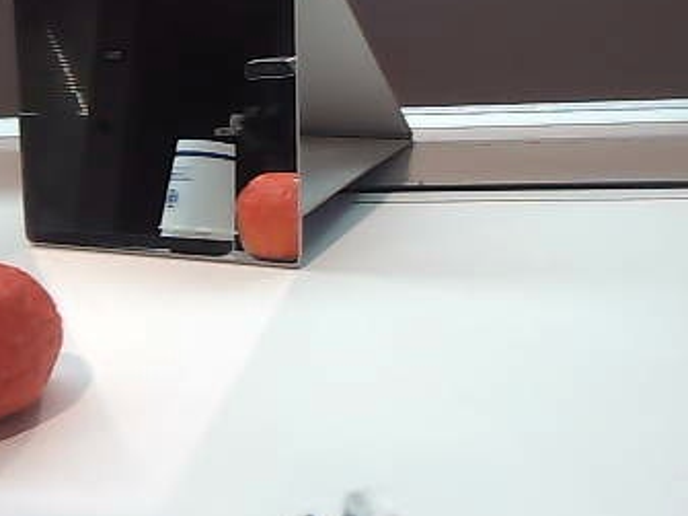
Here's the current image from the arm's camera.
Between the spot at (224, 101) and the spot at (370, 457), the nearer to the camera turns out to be the spot at (370, 457).
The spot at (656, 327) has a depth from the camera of 0.464 m.
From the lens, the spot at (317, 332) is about 0.496 m away.
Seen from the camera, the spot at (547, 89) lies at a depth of 0.722 m.
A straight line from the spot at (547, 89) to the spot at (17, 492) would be 0.486 m long.
